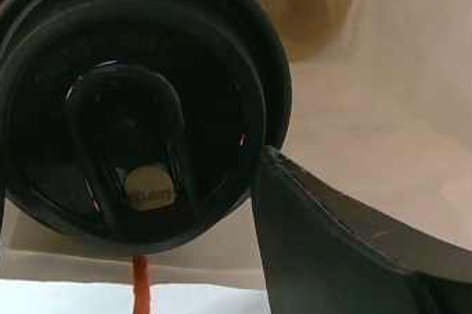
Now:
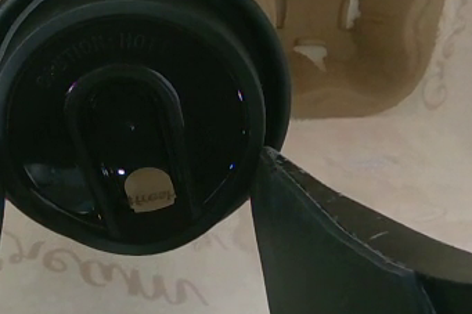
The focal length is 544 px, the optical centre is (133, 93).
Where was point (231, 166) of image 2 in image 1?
moved
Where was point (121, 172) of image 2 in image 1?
moved
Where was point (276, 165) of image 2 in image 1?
on the gripper
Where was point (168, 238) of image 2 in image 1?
moved
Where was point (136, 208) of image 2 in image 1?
moved
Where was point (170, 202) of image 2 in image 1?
moved
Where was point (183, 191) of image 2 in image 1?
moved
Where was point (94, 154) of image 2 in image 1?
moved
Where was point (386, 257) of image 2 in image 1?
on the gripper
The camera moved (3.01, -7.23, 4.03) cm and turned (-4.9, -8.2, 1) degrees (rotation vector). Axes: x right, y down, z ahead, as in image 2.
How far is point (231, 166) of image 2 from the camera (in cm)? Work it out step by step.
Match in image 1: it moved, so can't triangulate
Estimated depth ≈ 13.9 cm
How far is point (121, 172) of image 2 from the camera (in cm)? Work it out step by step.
Match in image 1: it moved, so can't triangulate
Estimated depth ≈ 14.0 cm
